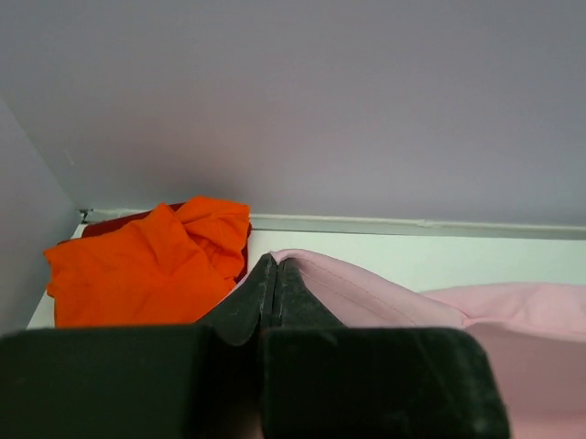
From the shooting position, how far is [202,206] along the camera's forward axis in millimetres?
541

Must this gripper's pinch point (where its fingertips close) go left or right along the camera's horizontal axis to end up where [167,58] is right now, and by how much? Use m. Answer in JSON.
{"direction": "left", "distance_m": 0.144}

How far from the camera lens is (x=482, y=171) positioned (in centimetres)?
54.3

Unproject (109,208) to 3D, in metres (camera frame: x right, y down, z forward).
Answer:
(-0.333, -0.028, 0.636)

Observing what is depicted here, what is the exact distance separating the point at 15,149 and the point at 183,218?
0.24 metres

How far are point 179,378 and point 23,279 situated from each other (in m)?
0.62

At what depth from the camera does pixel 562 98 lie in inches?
17.36

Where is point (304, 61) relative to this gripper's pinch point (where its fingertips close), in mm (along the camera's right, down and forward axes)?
(16, -205, 264)

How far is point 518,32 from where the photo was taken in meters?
0.38

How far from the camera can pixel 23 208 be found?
0.51m

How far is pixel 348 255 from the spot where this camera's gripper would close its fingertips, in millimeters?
444

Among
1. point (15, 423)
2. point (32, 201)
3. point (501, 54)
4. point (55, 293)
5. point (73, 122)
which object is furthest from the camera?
point (32, 201)

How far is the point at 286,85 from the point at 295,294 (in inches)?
15.20

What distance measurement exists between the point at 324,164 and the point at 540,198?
0.37 metres

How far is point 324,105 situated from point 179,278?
0.987ft

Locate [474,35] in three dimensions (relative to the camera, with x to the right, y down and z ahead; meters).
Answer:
(0.194, -0.206, 0.384)

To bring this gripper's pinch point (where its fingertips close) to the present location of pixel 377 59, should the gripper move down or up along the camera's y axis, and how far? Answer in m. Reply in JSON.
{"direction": "up", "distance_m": 0.206}

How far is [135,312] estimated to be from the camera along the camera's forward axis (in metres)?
0.45

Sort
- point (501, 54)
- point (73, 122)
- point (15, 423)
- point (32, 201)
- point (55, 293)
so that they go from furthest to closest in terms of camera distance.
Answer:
point (32, 201), point (73, 122), point (55, 293), point (501, 54), point (15, 423)

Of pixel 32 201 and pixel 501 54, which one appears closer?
pixel 501 54

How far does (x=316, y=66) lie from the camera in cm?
41.7

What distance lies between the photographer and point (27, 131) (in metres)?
0.51

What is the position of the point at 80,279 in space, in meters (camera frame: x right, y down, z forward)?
(-0.277, 0.070, 0.457)

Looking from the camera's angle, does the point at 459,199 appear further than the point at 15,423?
Yes

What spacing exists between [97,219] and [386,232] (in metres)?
0.51

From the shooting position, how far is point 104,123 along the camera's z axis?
49.0cm

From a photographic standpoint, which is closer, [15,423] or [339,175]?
[15,423]
